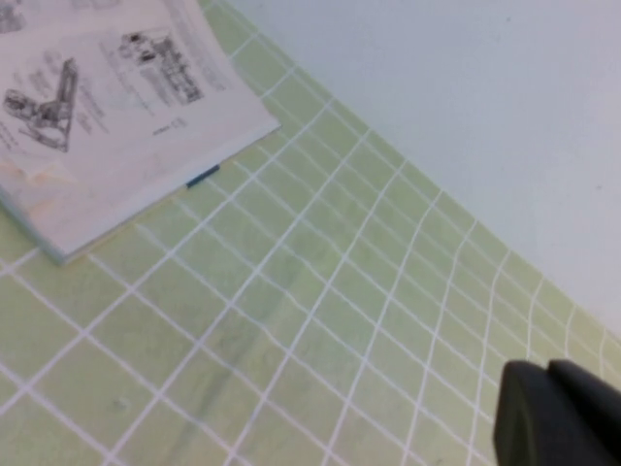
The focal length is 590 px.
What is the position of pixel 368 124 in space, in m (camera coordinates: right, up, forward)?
(0.062, 0.127, 0.616)

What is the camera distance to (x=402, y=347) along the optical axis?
1.447 ft

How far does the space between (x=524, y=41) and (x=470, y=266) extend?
0.694 ft

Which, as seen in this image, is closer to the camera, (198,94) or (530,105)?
(198,94)

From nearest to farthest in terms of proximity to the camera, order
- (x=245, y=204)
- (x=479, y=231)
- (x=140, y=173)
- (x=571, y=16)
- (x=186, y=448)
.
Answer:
(x=186, y=448) → (x=140, y=173) → (x=245, y=204) → (x=571, y=16) → (x=479, y=231)

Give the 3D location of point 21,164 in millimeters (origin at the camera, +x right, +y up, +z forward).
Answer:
(-158, 45, 327)

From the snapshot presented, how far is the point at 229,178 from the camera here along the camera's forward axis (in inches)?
17.42

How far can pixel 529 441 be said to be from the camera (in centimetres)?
9.5

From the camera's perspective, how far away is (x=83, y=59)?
39.0cm

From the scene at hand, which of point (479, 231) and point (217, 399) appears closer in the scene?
point (217, 399)

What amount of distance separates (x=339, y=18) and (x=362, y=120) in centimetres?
10.3

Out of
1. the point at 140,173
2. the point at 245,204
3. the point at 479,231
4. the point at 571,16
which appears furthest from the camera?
the point at 479,231

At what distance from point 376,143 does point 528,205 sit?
0.170 meters

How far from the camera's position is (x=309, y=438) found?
34.0 cm

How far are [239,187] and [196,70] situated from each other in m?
0.113

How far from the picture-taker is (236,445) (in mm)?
309

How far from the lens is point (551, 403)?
0.097 metres

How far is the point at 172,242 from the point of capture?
370mm

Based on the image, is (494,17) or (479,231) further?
(479,231)

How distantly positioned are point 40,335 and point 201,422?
90mm

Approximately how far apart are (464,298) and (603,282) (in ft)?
0.665

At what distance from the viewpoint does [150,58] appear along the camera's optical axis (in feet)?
1.450

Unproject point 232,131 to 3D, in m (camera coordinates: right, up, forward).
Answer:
(-0.061, 0.092, 0.474)
